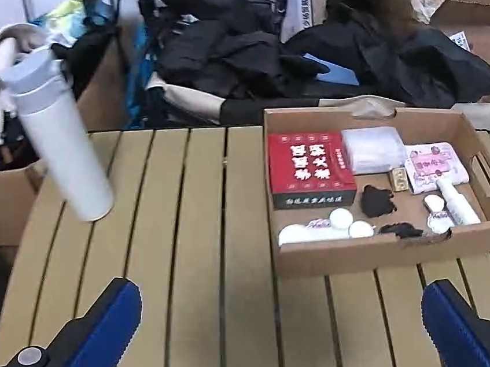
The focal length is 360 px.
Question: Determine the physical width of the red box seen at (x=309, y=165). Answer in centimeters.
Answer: About 10.4 centimeters.

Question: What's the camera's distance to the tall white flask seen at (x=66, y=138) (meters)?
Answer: About 0.325 meters.

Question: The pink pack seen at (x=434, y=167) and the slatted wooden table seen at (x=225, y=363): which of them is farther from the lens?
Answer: The pink pack.

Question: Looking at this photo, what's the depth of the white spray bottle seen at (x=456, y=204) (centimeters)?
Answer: About 42.7 centimeters.

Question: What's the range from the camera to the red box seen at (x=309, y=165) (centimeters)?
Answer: About 44.8 centimeters.

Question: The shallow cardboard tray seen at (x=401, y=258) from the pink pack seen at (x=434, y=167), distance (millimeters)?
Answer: About 170 millimeters.

